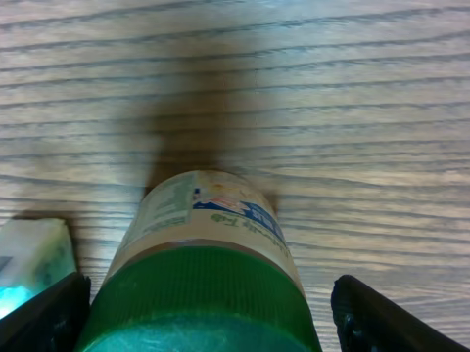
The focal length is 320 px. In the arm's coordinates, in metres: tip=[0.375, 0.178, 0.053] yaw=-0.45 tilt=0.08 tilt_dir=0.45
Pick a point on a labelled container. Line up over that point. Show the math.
Labelled container: at (202, 292)
Spot straight below the gripper: (215, 204)
Error right in the picture ≈ -0.005 m
Error up in the picture ≈ 0.017 m (as if seen from straight overhead; perspective puts the point's pixel below the landing spot)
Picture right, in the arm's axes = (cos(yaw), sin(yaw)) = (cos(-0.45), sin(-0.45)) = (0.900, -0.435)
Picture up, in the arm's axes = (-sin(yaw), cos(yaw)) = (0.435, 0.900)
Move = error right × picture right + error up × picture up = -0.005 × (0.900, -0.435) + 0.017 × (0.435, 0.900) = (0.003, 0.017) m
New position = tip + move = (0.375, 0.178) + (0.003, 0.017) = (0.378, 0.195) m
Length of the move = √(0.003² + 0.017²) = 0.017 m
Lined up to begin with (within 0.02 m)? 0.017 < 0.02, so yes
